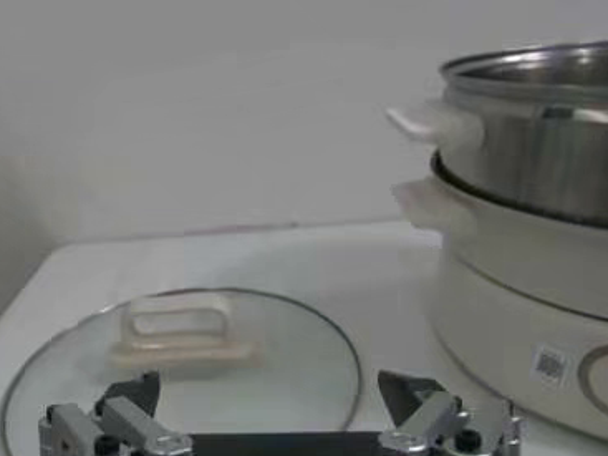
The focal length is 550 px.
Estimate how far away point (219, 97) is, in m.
0.659
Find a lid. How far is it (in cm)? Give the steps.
Pixel: (254, 357)
Opposite edges: (3, 407), (350, 343)
Apparent size = sqrt((350 - 3)^2 + (407 - 343)^2) = 353 px
Physical size ≈ 28.8 cm
Distance = focal length * physical size / apparent size = 550 * 28.8 / 353 = 44.9 cm
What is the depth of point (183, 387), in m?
0.434
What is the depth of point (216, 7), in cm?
61.8
